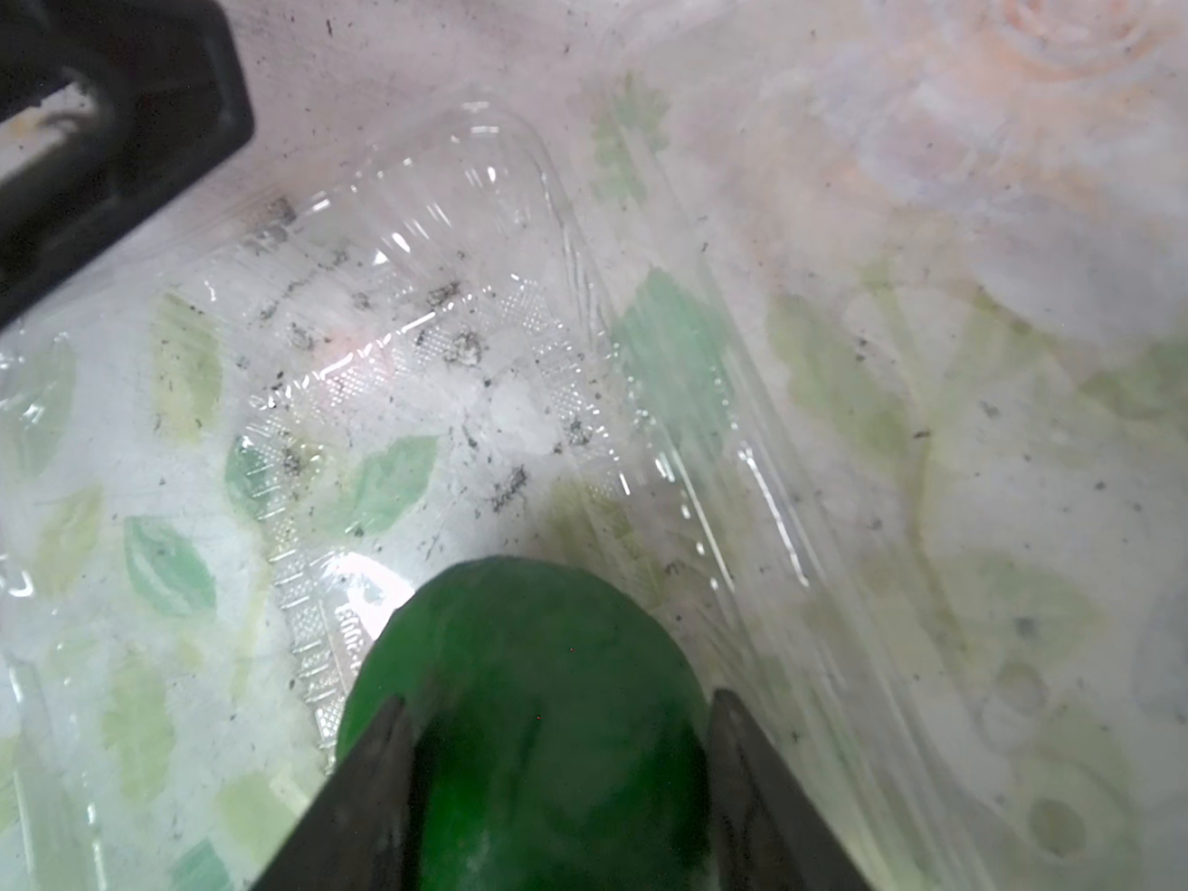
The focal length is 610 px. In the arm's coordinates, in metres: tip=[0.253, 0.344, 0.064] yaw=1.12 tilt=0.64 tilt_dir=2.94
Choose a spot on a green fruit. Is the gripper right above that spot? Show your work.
Green fruit: pixel (549, 689)
Where the gripper would land: (559, 717)
Offset right in the picture ≈ 0.001 m
Offset up in the picture ≈ 0.006 m
Picture right, in the arm's axes = (cos(yaw), sin(yaw)) = (cos(1.12), sin(1.12)) = (0.436, 0.900)
Picture up, in the arm's axes = (-sin(yaw), cos(yaw)) = (-0.900, 0.436)
Move = offset right × picture right + offset up × picture up = 0.001 × (0.436, 0.900) + 0.006 × (-0.900, 0.436) = (-0.005, 0.004) m
Target = tip + move = (0.253, 0.344) + (-0.005, 0.004) = (0.248, 0.348) m
Length of the move = √((-0.005)² + 0.004²) = 0.006 m
Lined up (within 0.02 m)? 0.006 < 0.02, so yes
